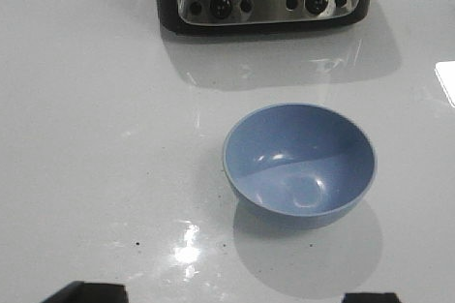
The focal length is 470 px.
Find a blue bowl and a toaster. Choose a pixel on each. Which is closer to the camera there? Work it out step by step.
Blue bowl: at (300, 165), depth ≈ 47.6 cm
Toaster: at (184, 16), depth ≈ 58.1 cm
Depths: 47.6 < 58.1
Closer: blue bowl
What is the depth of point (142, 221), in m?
0.44
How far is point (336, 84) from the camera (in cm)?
55.8
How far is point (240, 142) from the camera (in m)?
0.44
